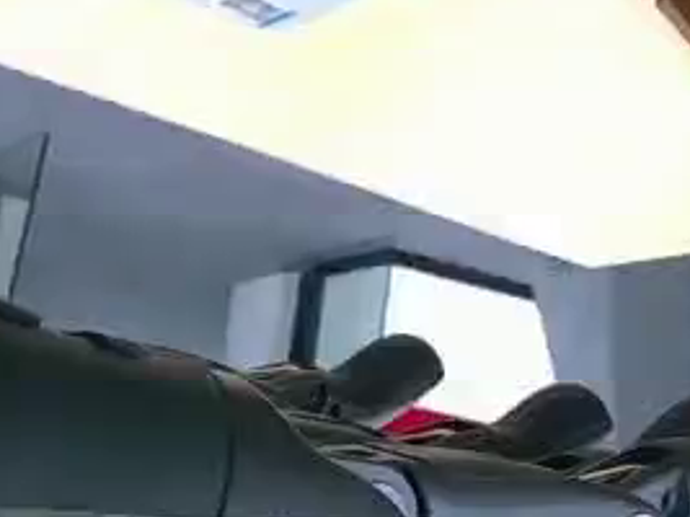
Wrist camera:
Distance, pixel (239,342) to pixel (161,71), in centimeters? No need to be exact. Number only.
372

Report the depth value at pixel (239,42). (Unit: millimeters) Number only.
537

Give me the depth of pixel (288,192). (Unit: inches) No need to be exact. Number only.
127

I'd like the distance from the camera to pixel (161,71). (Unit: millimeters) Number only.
587

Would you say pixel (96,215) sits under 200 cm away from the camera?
no

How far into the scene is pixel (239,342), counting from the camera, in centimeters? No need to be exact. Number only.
427

